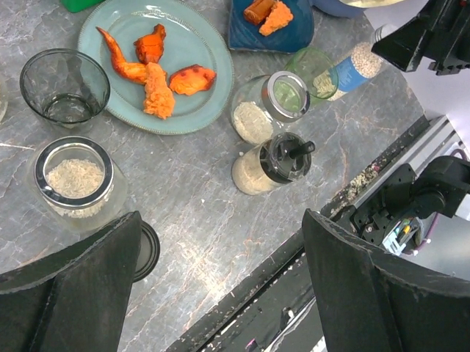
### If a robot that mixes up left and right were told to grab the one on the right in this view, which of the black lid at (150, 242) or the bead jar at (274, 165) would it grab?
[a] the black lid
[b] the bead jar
a

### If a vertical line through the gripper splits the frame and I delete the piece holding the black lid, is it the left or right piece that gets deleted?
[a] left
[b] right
a

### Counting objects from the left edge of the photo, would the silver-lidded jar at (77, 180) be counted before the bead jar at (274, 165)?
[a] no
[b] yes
b

